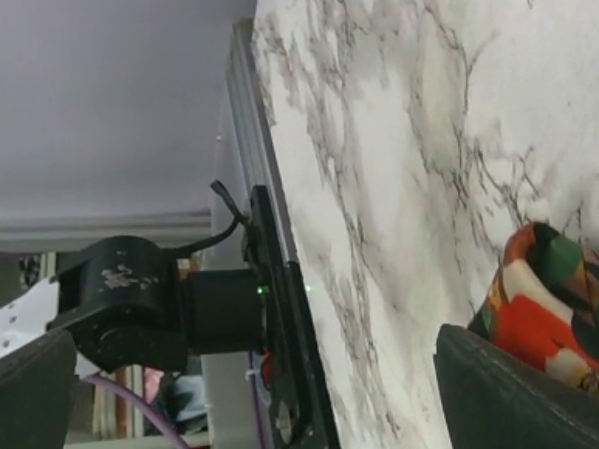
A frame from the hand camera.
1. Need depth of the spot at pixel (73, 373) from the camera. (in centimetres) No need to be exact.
14
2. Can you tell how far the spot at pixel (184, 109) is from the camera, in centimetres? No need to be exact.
67
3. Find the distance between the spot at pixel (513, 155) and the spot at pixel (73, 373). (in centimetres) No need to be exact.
13
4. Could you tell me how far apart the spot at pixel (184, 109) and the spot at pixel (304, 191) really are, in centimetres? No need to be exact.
33
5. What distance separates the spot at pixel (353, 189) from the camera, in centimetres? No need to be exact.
30
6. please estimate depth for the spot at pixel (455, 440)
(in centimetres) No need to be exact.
13
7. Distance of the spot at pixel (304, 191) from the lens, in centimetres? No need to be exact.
38
